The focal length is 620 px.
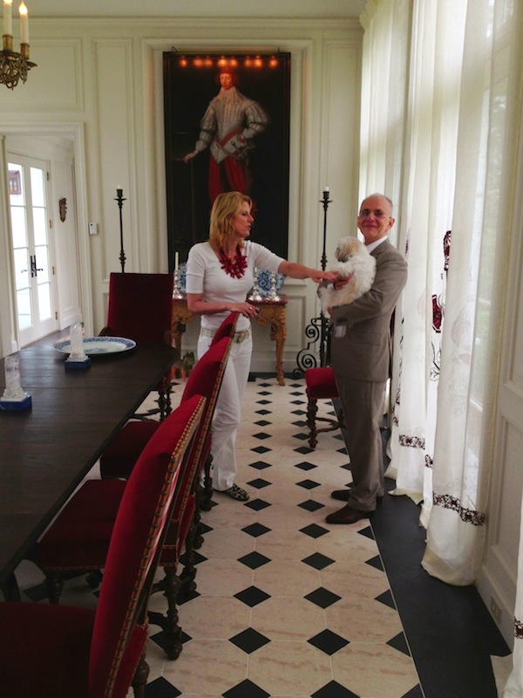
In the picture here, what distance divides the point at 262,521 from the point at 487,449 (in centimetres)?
125

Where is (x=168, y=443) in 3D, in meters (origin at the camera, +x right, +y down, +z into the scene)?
(-0.19, 0.19, 1.28)

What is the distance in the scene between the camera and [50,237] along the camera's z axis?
8297 mm

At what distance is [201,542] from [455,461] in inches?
47.0

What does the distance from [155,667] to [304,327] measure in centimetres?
440

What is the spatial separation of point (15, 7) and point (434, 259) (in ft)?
14.9

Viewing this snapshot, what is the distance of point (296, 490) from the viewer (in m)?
3.50

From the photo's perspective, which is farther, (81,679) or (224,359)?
(224,359)

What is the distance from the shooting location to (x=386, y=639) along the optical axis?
7.29 ft

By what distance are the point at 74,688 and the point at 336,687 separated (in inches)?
38.8

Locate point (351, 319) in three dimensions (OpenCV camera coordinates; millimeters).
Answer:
(421, -136, 2891)

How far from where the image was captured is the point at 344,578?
2.62m

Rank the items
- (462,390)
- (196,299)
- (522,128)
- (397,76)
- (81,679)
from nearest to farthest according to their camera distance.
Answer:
(81,679), (522,128), (462,390), (196,299), (397,76)

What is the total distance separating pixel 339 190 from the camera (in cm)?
597

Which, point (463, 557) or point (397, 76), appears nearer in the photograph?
point (463, 557)

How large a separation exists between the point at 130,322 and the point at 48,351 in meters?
0.85

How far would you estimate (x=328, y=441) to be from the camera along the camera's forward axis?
4340 mm

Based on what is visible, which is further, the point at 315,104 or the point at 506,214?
the point at 315,104

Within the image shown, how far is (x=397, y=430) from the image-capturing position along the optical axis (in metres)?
3.54

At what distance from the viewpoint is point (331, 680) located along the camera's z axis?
2.02m

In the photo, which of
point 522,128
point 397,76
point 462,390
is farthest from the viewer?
point 397,76

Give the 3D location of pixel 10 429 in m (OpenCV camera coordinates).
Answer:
(-0.85, 0.27, 2.09)

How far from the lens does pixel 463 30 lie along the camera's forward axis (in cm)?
276
